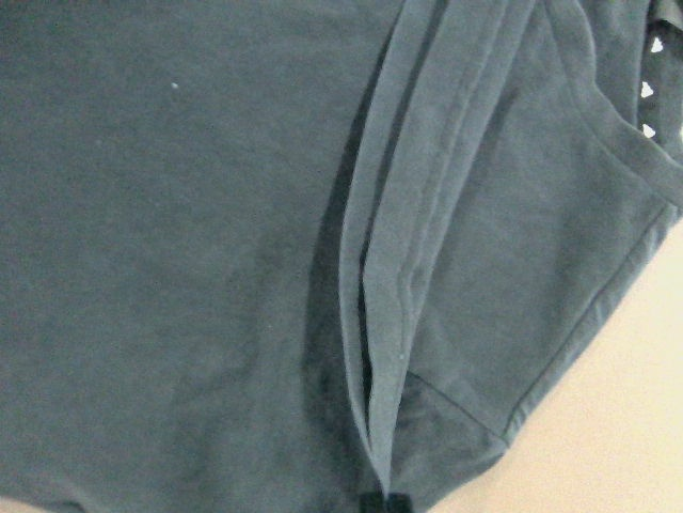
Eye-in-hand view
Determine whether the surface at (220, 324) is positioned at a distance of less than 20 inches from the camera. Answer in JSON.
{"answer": true}
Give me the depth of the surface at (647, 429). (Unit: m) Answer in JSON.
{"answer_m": 0.228}
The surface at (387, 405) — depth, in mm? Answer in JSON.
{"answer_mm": 182}
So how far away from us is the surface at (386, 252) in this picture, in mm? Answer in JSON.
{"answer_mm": 192}
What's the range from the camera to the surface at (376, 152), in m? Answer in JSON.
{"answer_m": 0.197}
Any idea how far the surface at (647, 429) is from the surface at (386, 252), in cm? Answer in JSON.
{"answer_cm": 15.3}
